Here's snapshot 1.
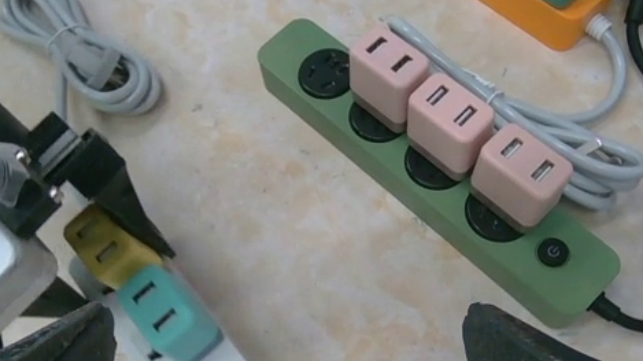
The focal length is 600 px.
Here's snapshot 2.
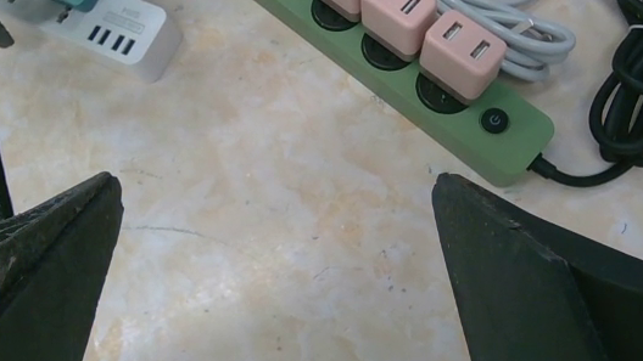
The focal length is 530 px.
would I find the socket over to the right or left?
right

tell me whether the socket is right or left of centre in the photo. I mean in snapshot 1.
right

